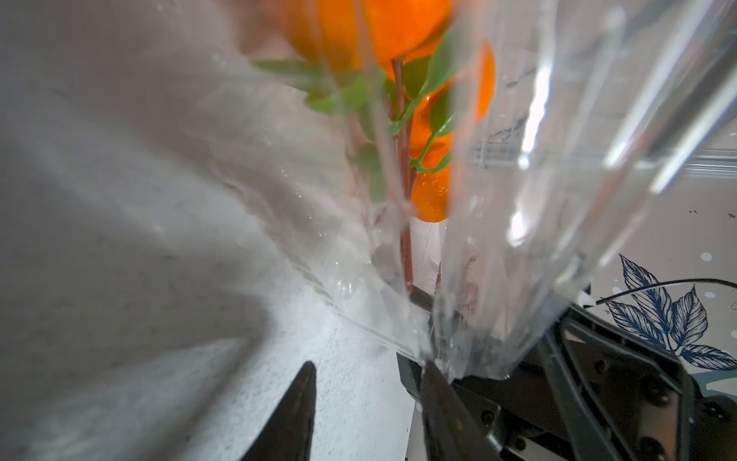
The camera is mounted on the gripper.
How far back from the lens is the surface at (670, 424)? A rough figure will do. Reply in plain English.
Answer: Somewhere near 0.10 metres.
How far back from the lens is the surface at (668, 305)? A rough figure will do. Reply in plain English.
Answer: Somewhere near 0.49 metres.
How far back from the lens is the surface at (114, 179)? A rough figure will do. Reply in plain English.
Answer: Somewhere near 0.05 metres.
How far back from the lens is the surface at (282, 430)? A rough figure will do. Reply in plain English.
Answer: Somewhere near 0.06 metres.
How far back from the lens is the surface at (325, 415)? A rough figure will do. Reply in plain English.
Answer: Somewhere near 0.16 metres.
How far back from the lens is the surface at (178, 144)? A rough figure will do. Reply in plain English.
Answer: Somewhere near 0.06 metres.
